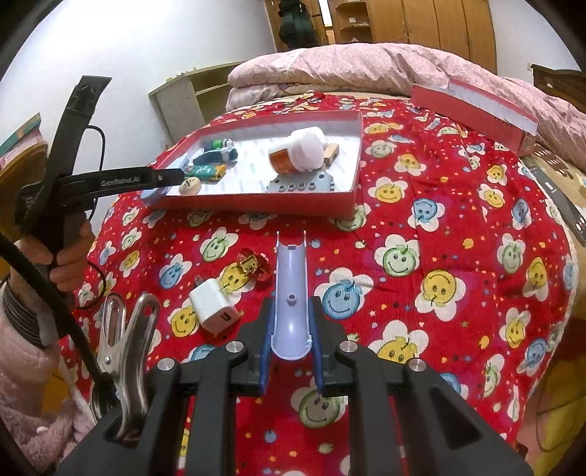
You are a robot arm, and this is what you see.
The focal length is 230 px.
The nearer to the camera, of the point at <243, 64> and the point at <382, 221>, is the point at <382, 221>.
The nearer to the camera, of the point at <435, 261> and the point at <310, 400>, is the point at <310, 400>.
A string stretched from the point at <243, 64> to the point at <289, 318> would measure 107.8 centimetres.
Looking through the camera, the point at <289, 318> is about 10.6 centimetres away.
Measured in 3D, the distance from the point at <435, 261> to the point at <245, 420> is 17.3 centimetres.
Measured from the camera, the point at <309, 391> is 11.7 centimetres away.
